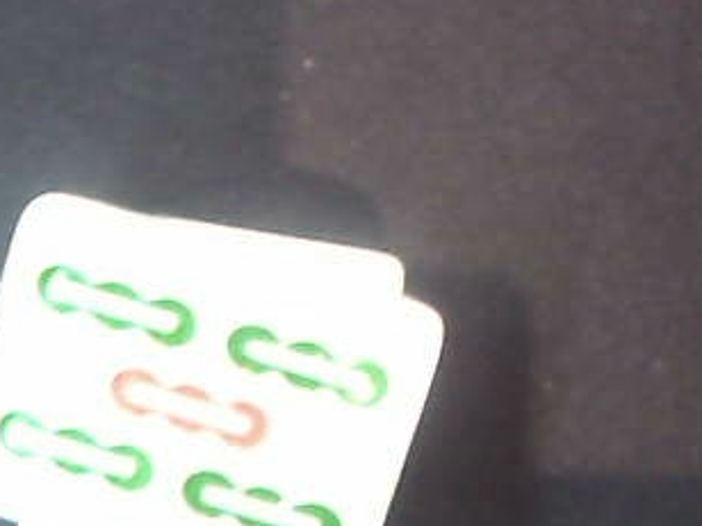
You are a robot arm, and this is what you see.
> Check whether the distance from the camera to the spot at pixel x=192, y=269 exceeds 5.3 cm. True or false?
True.
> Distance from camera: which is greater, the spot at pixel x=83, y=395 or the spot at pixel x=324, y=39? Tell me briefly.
Farther: the spot at pixel x=324, y=39
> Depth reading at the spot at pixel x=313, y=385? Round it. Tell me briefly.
I'd estimate 10 cm.
